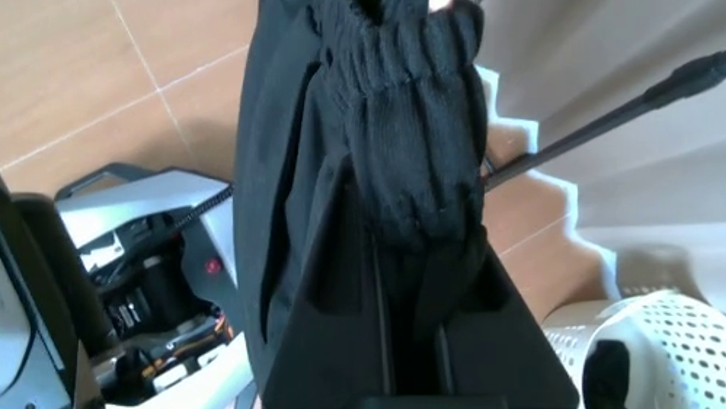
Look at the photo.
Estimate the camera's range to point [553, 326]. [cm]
~113.3 centimetres
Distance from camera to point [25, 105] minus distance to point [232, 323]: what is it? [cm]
~22.1 centimetres
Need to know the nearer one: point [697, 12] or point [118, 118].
point [697, 12]
